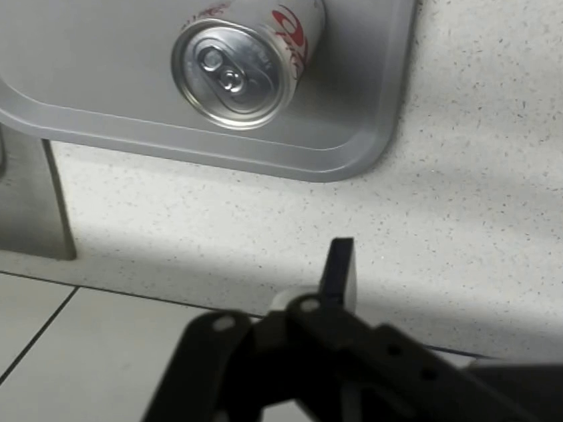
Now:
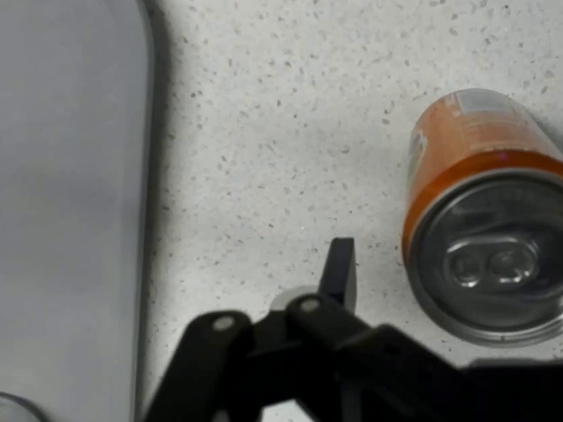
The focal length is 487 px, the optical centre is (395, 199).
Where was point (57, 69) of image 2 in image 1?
out of view
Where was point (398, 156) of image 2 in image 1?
out of view
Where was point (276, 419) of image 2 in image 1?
out of view
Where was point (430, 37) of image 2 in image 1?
out of view
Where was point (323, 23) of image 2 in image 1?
out of view
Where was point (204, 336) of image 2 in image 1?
on the gripper
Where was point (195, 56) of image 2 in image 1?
out of view
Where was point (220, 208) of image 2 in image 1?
out of view
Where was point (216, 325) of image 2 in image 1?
on the gripper
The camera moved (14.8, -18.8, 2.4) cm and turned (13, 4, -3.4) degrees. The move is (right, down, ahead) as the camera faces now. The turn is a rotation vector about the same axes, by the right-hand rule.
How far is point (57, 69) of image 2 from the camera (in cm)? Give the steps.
Same point in image 1: out of view, so can't triangulate
Depth by eye: about 21.4 cm
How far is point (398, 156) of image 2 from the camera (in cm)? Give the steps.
Same point in image 1: out of view, so can't triangulate
Depth by eye: about 22.6 cm
